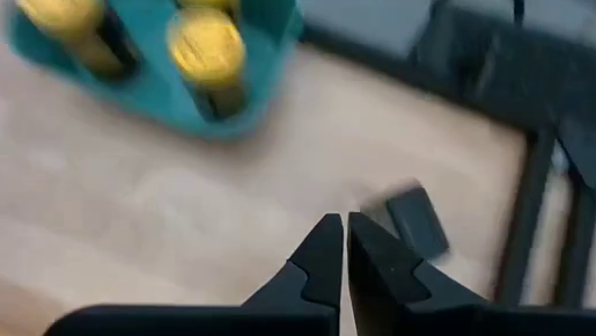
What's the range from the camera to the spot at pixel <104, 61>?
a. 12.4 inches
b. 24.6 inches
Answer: a.
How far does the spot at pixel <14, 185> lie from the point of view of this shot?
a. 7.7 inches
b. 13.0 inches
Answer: b.
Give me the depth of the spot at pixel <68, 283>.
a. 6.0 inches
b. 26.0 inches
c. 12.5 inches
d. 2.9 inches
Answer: c.
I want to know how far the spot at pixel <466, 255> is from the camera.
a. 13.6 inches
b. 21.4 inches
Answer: a.
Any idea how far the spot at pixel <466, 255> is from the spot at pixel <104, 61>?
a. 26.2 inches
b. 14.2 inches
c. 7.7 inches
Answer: b.
